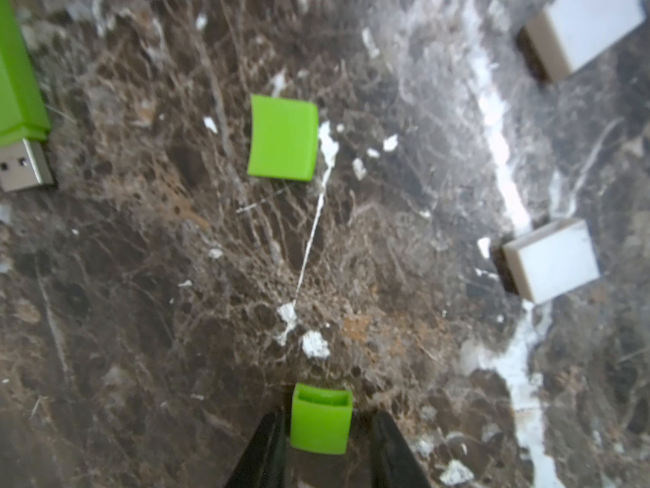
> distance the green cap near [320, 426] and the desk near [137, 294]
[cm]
7.0 centimeters
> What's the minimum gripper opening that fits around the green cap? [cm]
1.8 centimeters
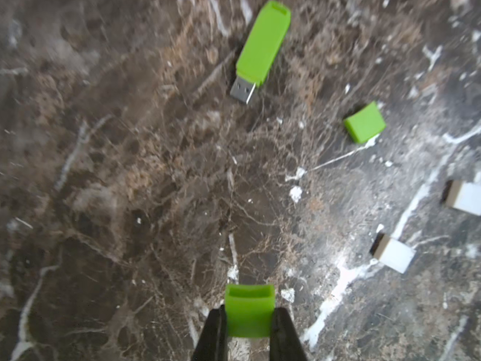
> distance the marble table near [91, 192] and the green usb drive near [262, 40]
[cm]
14.2 centimeters
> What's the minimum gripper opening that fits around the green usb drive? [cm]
1.9 centimeters
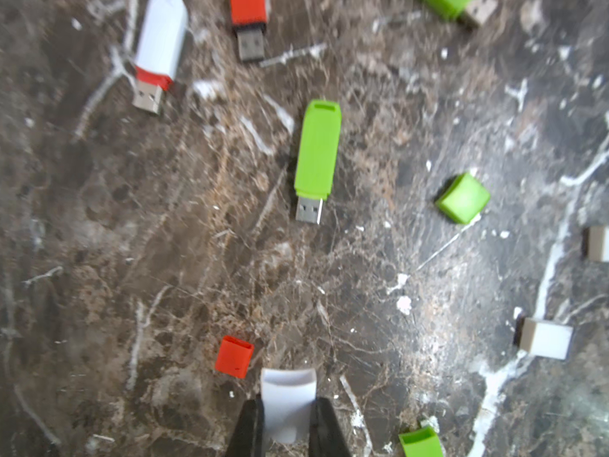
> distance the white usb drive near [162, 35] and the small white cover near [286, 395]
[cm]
16.5 centimeters
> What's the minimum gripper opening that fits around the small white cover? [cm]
1.5 centimeters
